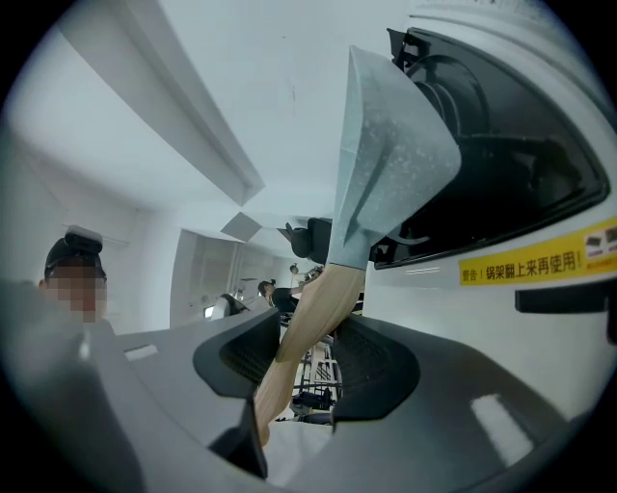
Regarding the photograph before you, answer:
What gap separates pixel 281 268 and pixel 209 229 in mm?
3995

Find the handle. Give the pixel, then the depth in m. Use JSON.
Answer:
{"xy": [306, 322], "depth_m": 0.078}

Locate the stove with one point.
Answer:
(511, 193)

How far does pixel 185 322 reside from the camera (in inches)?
43.17

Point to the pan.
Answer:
(386, 154)

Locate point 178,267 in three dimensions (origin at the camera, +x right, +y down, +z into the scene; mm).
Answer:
(-1147, 214, 1020)

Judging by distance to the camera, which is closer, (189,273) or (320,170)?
(320,170)

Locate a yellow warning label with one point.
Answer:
[536,260]

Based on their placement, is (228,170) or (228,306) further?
(228,170)

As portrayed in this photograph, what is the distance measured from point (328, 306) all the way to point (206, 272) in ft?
9.861

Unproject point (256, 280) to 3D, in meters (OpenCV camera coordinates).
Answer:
(-1.634, 1.179, 4.314)

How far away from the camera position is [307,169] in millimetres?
714

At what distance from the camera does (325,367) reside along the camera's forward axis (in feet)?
11.293

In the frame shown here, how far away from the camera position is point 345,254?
0.257 ft

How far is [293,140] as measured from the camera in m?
0.522

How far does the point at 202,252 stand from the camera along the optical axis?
7.300 feet

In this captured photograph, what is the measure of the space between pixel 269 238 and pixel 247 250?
72.29 inches

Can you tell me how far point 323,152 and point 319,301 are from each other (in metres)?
0.666

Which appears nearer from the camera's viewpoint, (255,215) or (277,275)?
(255,215)

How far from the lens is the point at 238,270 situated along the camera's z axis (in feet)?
10.559

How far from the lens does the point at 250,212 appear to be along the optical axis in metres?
0.896
